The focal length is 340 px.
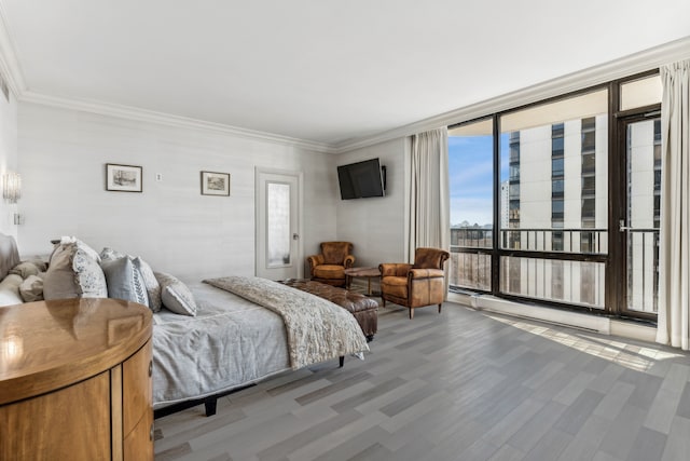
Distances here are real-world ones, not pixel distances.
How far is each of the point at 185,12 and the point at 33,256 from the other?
3.46 meters

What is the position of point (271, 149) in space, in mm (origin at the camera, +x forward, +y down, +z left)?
(6043, -1445, 1320)

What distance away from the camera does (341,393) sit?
7.82ft

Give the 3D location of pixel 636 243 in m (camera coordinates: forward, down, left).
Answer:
(3.58, 0.14, -3.09)

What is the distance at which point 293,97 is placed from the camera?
4.23 meters

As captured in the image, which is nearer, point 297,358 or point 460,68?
point 297,358

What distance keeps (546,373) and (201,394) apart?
2558 millimetres

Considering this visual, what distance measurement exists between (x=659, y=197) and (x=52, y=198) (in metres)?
6.78

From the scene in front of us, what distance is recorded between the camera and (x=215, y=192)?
5.39 meters

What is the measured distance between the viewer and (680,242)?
3.17 metres

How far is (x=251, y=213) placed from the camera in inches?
229

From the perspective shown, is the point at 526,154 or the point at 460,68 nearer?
the point at 460,68

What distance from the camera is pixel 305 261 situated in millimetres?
6504

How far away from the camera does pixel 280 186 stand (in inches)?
245

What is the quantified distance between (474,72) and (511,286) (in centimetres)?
281

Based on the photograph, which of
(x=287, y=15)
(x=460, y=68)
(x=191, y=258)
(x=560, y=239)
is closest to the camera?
(x=287, y=15)

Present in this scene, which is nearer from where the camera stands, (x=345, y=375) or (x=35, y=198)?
(x=345, y=375)

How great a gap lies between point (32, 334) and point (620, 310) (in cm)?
473

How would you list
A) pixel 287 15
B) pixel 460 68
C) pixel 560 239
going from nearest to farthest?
pixel 287 15 → pixel 460 68 → pixel 560 239

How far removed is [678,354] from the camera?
9.89 feet

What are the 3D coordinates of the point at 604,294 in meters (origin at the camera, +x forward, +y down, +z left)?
(3.80, 0.72, -2.92)

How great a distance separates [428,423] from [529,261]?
127 inches

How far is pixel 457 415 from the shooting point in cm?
211
